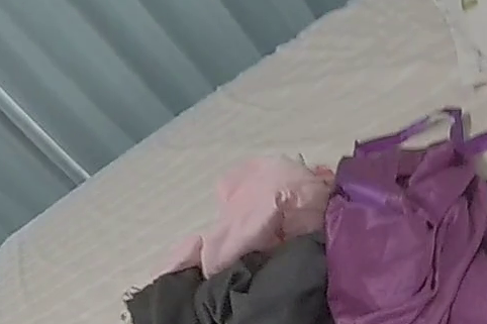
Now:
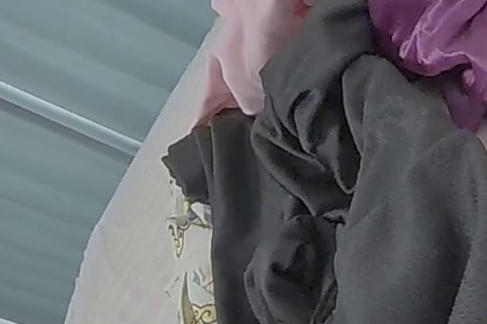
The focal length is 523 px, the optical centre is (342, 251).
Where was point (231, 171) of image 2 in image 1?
out of view
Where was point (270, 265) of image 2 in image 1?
out of view
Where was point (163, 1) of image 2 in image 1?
[154, 57]
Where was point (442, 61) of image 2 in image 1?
out of view
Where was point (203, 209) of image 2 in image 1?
out of view
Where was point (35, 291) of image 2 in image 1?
out of view
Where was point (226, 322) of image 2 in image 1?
out of view
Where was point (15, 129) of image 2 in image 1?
out of view
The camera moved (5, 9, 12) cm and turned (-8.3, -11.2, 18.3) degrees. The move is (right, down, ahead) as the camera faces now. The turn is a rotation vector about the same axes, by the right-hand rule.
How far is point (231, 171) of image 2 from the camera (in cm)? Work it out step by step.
Same point in image 1: out of view, so can't triangulate
Depth ≈ 35.4 cm
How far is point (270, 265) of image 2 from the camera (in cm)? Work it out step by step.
Same point in image 1: out of view, so can't triangulate
Depth ≈ 28.1 cm
